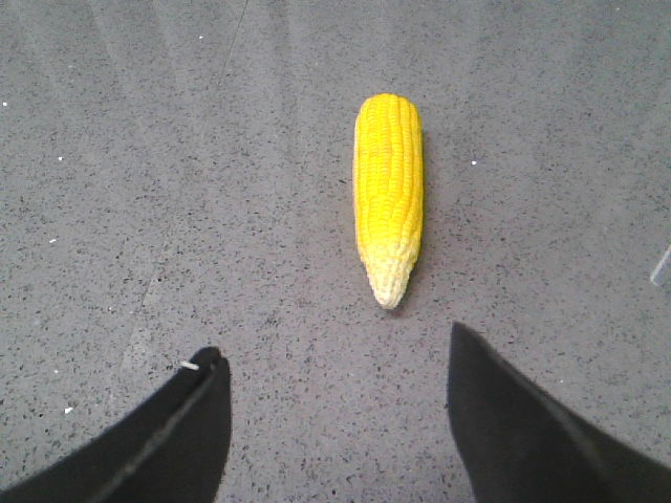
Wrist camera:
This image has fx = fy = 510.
[INFO] foreground pick, point (204, 149) vs point (70, 227): point (70, 227)
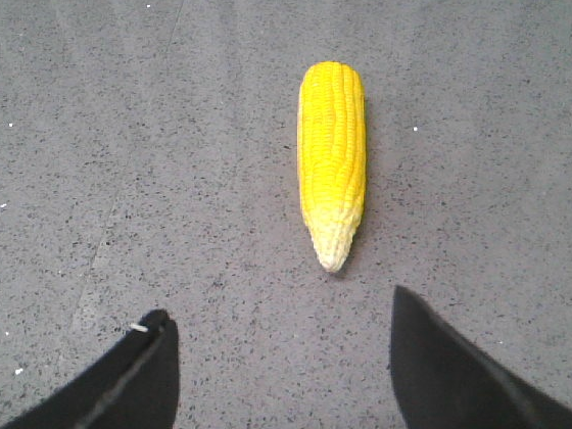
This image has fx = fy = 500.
[INFO] foreground pick, point (457, 104) vs point (299, 128): point (299, 128)
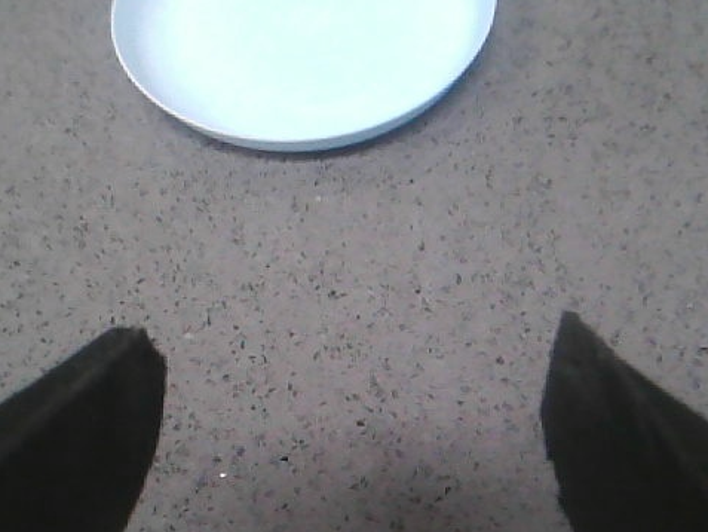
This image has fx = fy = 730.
[INFO] foreground pick, point (49, 8) vs point (483, 219): point (483, 219)
